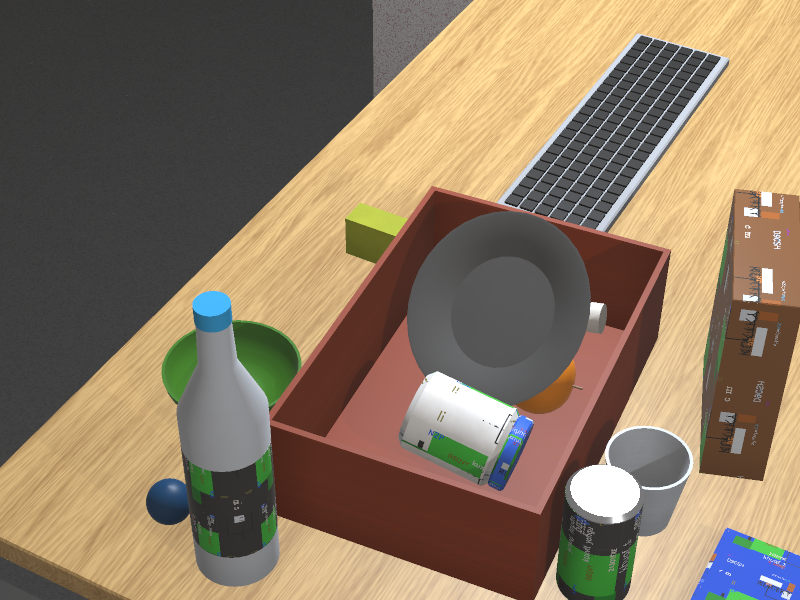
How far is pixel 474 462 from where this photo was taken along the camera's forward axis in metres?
1.392

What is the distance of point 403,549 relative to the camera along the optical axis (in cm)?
136.7

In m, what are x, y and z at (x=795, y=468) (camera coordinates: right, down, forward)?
(0.379, 0.162, 1.462)

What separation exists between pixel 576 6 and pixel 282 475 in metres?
0.996

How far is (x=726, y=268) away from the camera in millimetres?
1417

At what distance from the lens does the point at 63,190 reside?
3.294 m

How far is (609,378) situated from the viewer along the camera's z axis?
4.563 feet

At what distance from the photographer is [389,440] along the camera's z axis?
4.870 feet

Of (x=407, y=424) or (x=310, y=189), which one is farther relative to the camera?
(x=310, y=189)

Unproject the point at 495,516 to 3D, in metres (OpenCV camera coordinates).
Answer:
(0.081, 0.183, 1.285)

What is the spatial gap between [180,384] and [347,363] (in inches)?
6.83

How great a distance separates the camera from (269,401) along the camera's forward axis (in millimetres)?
1522

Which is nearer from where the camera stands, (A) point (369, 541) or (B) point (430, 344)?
(A) point (369, 541)

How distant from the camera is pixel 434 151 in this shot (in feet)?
6.082

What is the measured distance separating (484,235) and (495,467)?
0.247 metres

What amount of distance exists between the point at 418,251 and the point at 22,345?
1.523m

